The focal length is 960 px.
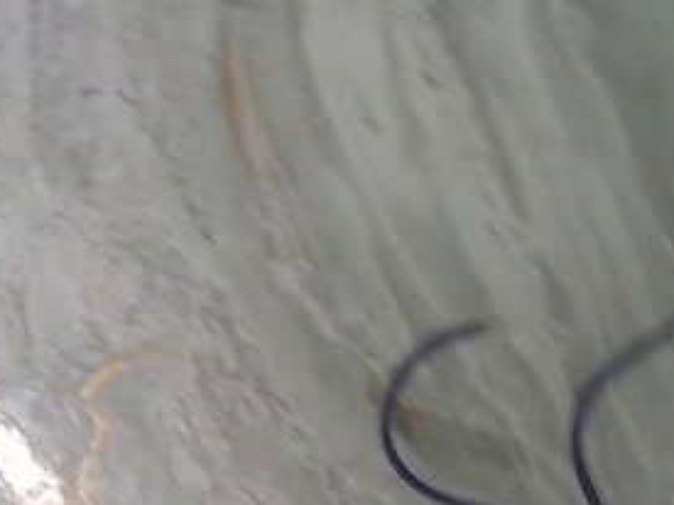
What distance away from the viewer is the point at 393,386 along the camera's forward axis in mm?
166

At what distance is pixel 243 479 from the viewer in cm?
16.7

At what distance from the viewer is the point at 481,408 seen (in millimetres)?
166

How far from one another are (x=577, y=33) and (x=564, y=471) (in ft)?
0.246

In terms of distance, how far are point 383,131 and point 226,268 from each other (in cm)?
3.6

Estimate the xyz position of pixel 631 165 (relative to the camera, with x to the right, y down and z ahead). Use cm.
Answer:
(5.0, -1.4, 16.5)

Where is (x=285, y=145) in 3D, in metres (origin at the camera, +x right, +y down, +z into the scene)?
(-0.009, -0.018, 0.168)

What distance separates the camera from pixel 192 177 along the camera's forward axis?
168 mm

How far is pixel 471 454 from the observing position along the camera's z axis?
16.6cm

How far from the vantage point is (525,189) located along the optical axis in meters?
0.166

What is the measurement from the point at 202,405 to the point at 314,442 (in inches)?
0.83

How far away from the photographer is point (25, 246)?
17.0 cm

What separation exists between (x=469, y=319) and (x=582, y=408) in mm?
25

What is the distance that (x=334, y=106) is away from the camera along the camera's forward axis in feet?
0.549

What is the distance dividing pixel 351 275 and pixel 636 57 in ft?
0.197

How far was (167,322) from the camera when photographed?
6.63 inches

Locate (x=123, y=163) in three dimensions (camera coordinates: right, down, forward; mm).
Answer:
(-37, -15, 169)
